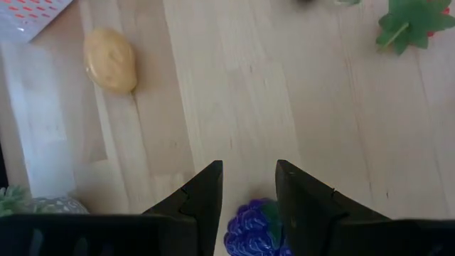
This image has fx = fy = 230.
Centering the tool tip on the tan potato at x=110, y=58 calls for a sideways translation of 112mm to the left.
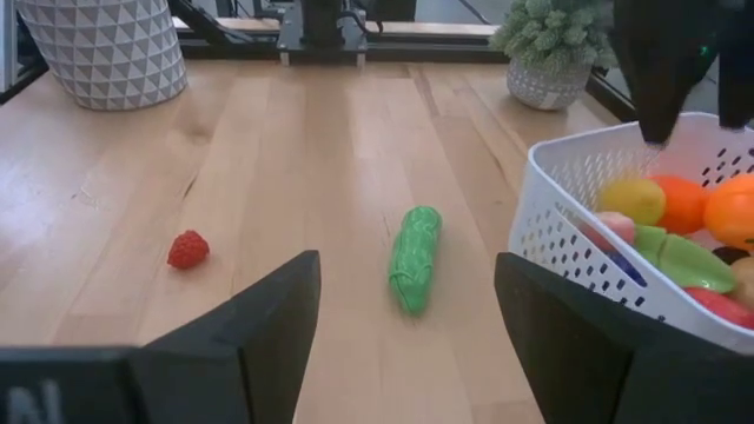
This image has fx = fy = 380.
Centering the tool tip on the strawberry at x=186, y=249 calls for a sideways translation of 140mm to the left.
